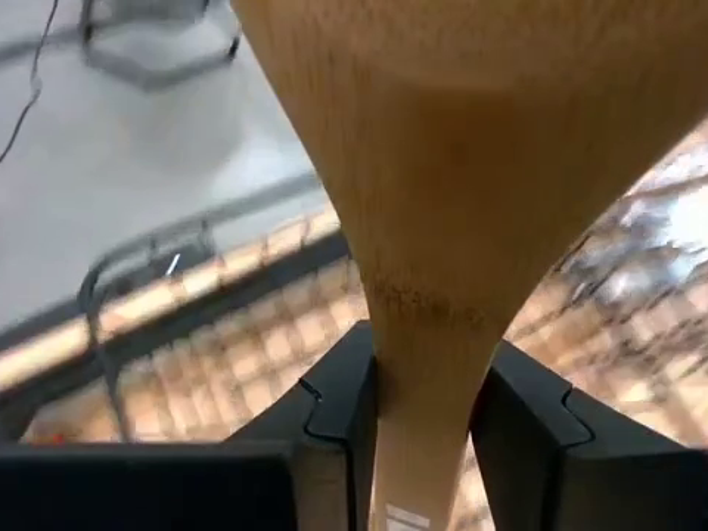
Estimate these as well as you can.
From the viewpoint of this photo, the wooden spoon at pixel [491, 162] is 2 inches away.
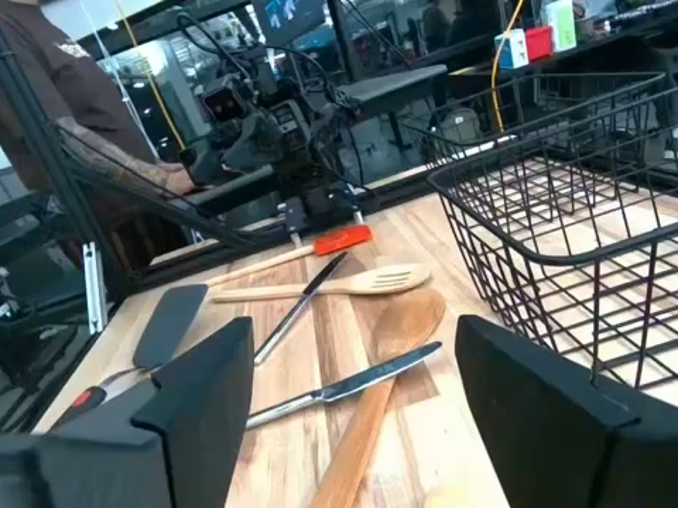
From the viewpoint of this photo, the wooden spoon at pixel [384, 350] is 15 inches away.
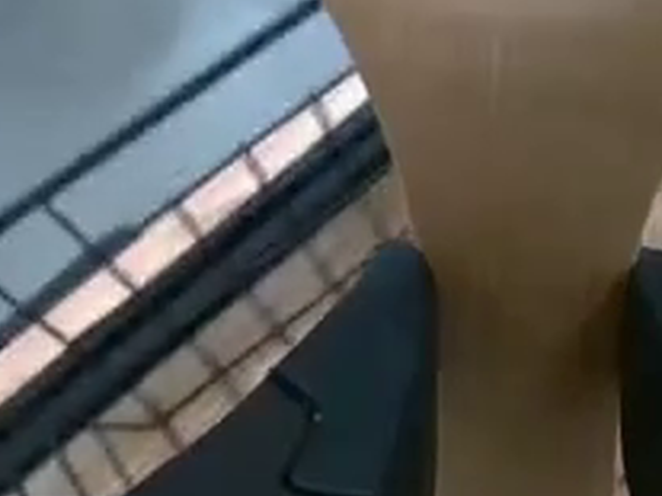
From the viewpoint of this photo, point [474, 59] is 4 inches away.
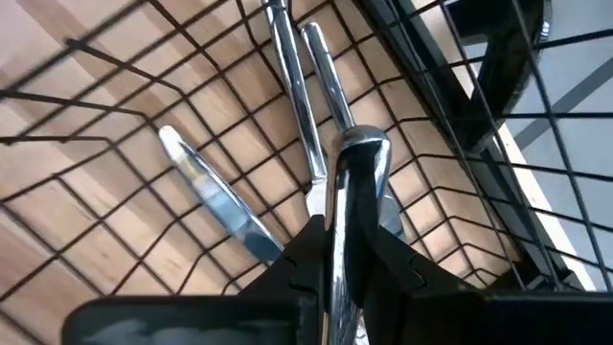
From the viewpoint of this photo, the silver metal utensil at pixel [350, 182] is 3 inches away.
